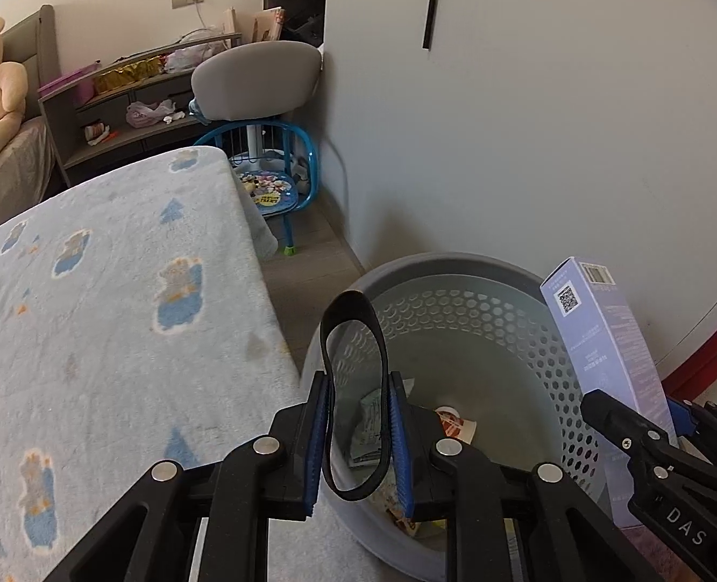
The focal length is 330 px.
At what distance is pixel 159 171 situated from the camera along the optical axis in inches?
16.85

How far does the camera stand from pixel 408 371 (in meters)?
0.37

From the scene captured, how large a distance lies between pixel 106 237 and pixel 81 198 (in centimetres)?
17.9

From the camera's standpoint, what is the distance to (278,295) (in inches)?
34.79

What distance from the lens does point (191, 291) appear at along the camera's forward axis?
0.27 meters

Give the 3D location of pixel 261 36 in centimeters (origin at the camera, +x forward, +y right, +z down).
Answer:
(122.8, -47.1, -126.8)

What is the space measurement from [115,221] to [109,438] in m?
0.29

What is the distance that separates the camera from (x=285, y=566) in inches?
5.38

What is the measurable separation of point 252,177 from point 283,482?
101.1 centimetres

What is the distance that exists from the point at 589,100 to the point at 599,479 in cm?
35.1

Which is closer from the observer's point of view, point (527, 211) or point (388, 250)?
point (527, 211)

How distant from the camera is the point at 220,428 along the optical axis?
19.3 centimetres

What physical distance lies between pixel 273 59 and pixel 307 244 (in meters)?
0.57

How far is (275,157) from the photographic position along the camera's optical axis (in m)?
1.06

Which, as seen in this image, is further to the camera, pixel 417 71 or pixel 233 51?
pixel 233 51

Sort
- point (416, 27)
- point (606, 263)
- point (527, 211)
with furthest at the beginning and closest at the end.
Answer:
point (416, 27)
point (527, 211)
point (606, 263)

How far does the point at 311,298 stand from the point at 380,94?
54.2 centimetres

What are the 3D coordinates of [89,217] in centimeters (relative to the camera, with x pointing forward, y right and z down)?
(34.7, -38.2, -11.1)

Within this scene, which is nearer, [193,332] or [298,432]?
[298,432]

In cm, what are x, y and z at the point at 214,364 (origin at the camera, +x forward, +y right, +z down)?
(22.5, -10.7, 5.4)

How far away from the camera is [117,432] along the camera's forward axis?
176mm

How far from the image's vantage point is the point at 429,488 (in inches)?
2.59

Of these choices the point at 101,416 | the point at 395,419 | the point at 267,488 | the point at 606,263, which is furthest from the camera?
the point at 606,263
